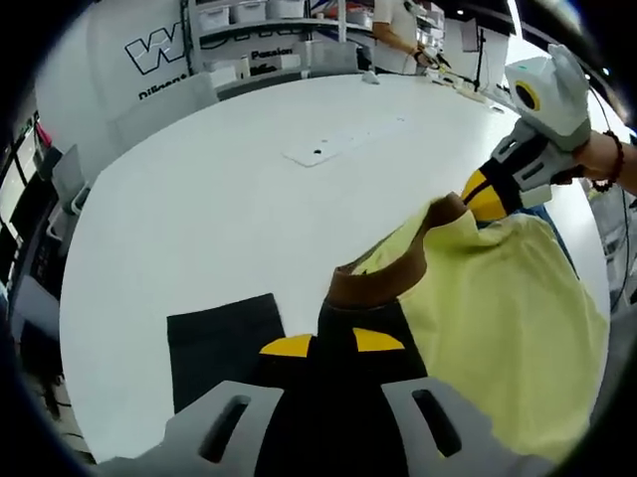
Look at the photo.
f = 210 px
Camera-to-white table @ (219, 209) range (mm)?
204 mm
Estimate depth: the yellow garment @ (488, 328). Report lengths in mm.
112 mm
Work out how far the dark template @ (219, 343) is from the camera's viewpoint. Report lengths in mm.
120 mm
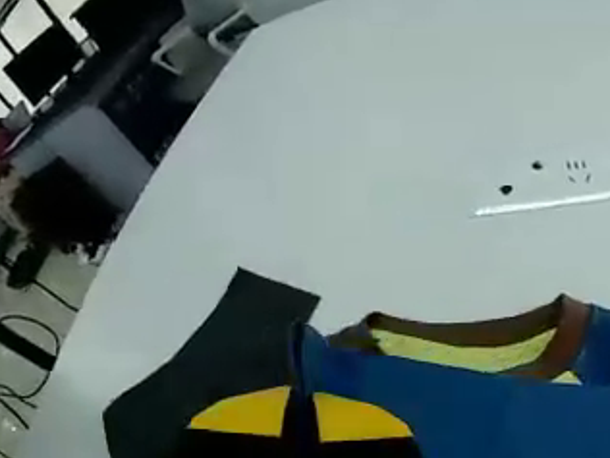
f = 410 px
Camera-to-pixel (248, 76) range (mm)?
675 mm
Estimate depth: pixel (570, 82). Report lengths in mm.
313 mm
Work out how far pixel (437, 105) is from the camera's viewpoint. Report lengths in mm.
383 mm
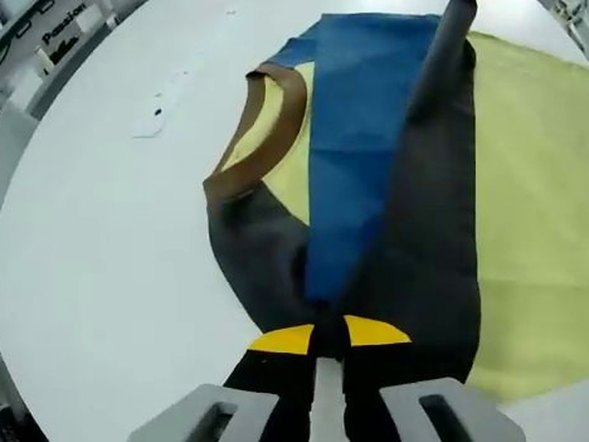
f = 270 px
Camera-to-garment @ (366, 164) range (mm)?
157 mm
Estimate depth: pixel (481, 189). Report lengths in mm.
144 mm
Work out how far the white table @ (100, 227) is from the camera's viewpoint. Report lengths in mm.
213 mm
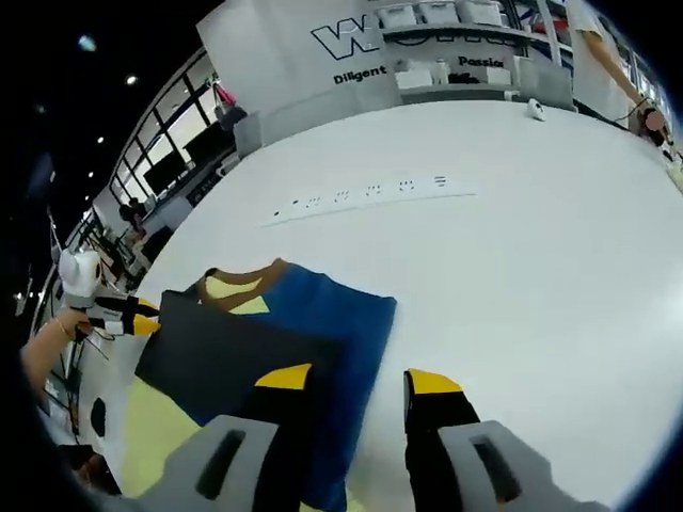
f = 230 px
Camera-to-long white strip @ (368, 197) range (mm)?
264 mm
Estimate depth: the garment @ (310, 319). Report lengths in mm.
165 mm
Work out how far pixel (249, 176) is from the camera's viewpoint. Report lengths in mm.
546 mm
